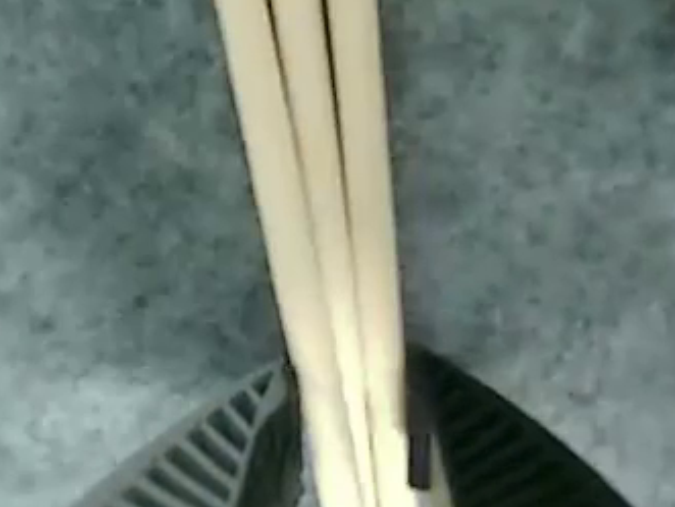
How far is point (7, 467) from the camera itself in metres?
0.142

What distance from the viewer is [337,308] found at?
0.402ft

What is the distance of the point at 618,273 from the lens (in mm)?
120

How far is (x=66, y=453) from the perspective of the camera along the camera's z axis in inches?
5.52

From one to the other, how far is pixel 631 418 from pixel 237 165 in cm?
6.5

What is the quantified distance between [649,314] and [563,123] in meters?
0.030

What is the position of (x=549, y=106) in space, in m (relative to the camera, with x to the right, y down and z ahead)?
(0.026, -0.018, 0.111)

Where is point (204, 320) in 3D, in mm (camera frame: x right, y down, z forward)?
(-18, 9, 130)

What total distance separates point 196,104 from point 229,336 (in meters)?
0.034

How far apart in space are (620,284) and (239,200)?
51mm

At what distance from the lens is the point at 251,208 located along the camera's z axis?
0.122 meters

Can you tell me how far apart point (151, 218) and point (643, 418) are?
2.87 inches

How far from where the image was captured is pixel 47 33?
0.114 metres

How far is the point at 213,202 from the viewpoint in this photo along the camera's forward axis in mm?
122

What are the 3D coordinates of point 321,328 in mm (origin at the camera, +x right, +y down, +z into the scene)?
(-2, 10, 122)

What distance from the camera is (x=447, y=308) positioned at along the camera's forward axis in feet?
0.406

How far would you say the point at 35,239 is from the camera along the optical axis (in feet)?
0.412
